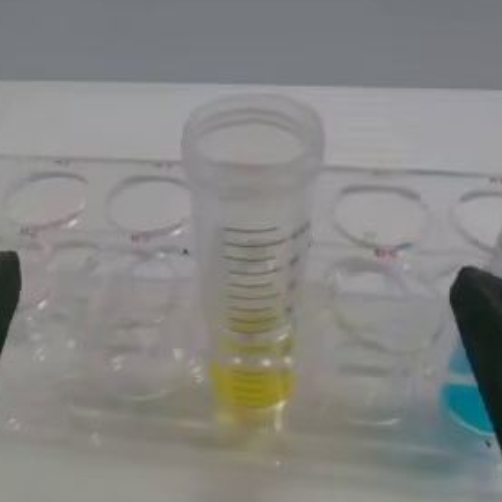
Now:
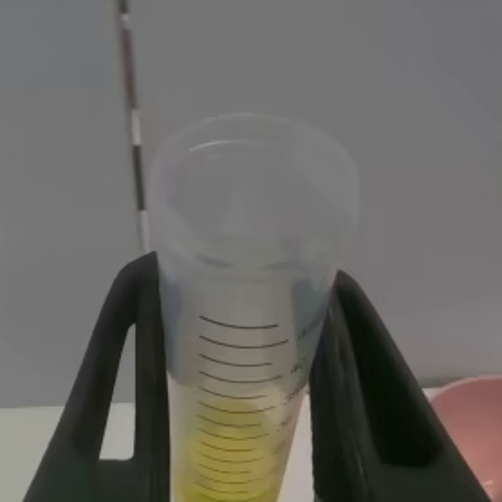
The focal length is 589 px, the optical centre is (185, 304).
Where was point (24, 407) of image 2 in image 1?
[445, 94]
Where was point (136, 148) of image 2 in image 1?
out of view
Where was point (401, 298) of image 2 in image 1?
out of view
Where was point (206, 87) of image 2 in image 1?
out of view
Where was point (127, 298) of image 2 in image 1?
on the gripper
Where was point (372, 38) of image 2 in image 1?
out of view
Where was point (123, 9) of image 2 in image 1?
out of view
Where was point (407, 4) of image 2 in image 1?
out of view
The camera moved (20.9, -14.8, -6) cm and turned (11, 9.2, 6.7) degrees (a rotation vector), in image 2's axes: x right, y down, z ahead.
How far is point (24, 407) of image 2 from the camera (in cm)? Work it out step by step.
Same point in image 1: (445, 94)
Lens distortion: small
Without the rotation = (445, 94) rotated by (-11, -9.2, -6.7) degrees = (312, 201)
Shift in x = 312 − 24 = 288 px
Pixels from centre = 312 − 185 = 127 px
Depth = (focal length × move right − pixels from centre × move ahead) / shift = (589 × 20.9 − 127 × (-6)) / 288 = (12310.1 − (-762)) / 288 = 13072.1 / 288 = 45.4 cm
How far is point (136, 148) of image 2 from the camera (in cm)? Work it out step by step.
Same point in image 1: out of view, so can't triangulate
Estimated depth ≈ 32.9 cm
